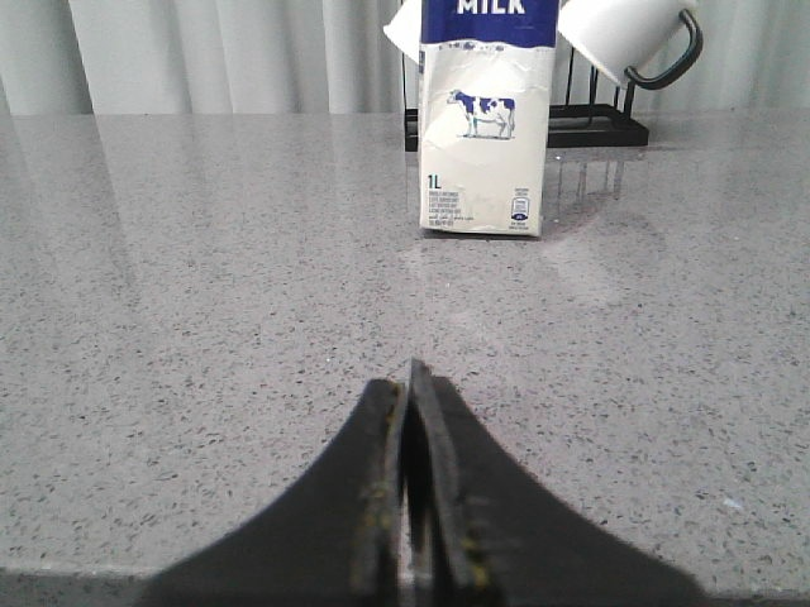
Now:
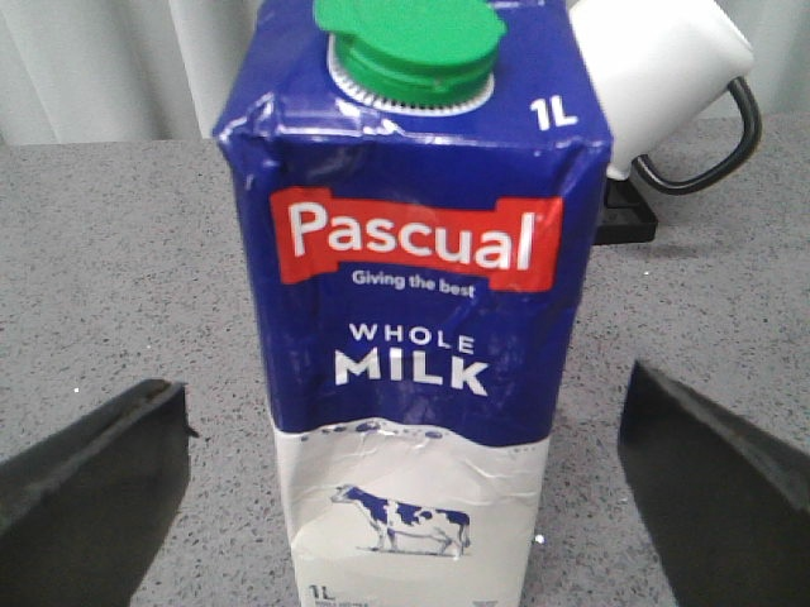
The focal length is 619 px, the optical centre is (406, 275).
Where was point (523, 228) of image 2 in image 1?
out of view
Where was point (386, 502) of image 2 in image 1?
[474, 99]
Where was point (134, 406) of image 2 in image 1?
on the gripper
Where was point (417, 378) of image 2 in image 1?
[493, 11]
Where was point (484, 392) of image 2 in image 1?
[523, 11]
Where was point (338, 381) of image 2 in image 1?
[458, 11]
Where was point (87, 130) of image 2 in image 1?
[256, 106]
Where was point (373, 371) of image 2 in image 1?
[474, 8]
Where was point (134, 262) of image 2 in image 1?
[296, 150]
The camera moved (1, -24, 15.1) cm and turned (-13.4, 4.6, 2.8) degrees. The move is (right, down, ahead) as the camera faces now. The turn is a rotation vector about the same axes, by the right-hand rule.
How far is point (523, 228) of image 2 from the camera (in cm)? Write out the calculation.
Match in image 1: out of view, so can't triangulate
Estimated depth ≈ 11.5 cm
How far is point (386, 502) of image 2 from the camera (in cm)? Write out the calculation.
Match in image 1: (474, 99)
Lens distortion: small
Without the rotation = (474, 99) rotated by (13.4, -4.6, -2.8) degrees = (415, -73)
Shift in y = -73 − 502 = -575 px
Pixels from centre = -73 − 275 = -348 px
Depth = (focal length × move down − pixels from centre × move ahead) / shift = (619 × (-24) − (-348) × 15.1) / (-575) = (-14856 − (-5254.8)) / (-575) = -9601.2 / (-575) = 16.7 cm
